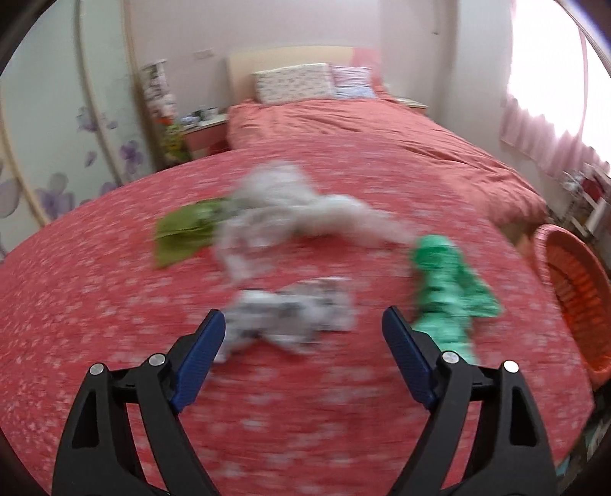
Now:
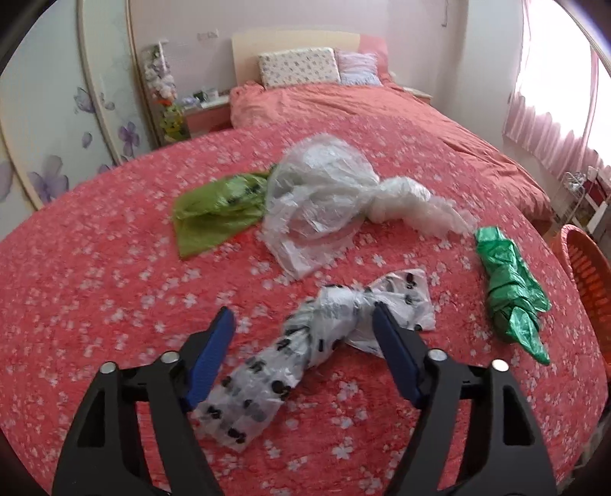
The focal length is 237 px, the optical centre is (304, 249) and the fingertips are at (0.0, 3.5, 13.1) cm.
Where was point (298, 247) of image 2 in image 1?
[241, 259]
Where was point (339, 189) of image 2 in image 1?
[278, 210]
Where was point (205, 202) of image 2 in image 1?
[178, 224]
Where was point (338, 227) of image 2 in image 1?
[276, 242]
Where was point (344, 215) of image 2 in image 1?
[281, 232]
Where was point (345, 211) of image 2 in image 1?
[282, 228]
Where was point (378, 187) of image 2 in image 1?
[313, 206]
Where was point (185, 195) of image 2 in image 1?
[165, 218]
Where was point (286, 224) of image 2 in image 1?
[233, 241]
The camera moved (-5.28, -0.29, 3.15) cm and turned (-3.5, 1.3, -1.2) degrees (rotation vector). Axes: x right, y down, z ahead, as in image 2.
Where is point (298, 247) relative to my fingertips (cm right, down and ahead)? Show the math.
Same point in image 1: (241, 259)
Lens distortion: small
Corrected for the turn = (241, 259) rotated by (3.5, -1.3, 1.2) degrees = (235, 243)
Disparity in x = 235 - 298 = -63 px
Pixels from centre = 235 - 304 = -69 px
Depth = (focal length · move right - pixels from centre · move ahead) / disparity = (237 · (-5.28) - (-69) · 3.15) / (-63) = (-1251.36 - (-217.35)) / (-63) = -1034.01 / (-63) = 16.4 cm
Right of the camera = (x - centre x) · depth / focal length = (298 - 304) · 16.4 / 237 = -0.4 cm
Down from the camera = (y - centre y) · depth / focal length = (247 - 249) · 16.4 / 237 = -0.1 cm
Offset = (right, down, depth) - fingertips = (-0.4, -0.1, 16.4) - (0.0, 3.5, 13.1) = (-0.4, -3.6, 3.3) cm
Between the fingers? no
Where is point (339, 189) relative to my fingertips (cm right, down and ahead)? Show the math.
Same point in image 1: (278, 210)
Lens distortion: small
Corrected for the turn = (278, 210) rotated by (3.5, -1.3, 1.2) degrees = (273, 194)
Disparity in x = 273 - 339 = -66 px
Pixels from centre = 273 - 304 = -31 px
Depth = (focal length · move right - pixels from centre · move ahead) / disparity = (237 · (-5.28) - (-31) · 3.15) / (-66) = (-1251.36 - (-97.65)) / (-66) = -1153.71 / (-66) = 17.5 cm
Right of the camera ≈ 2.6 cm
Down from the camera ≈ -4.6 cm
Offset = (right, down, depth) - fingertips = (2.6, -4.6, 17.5) - (0.0, 3.5, 13.1) = (2.6, -8.1, 4.4) cm
Between the fingers? no
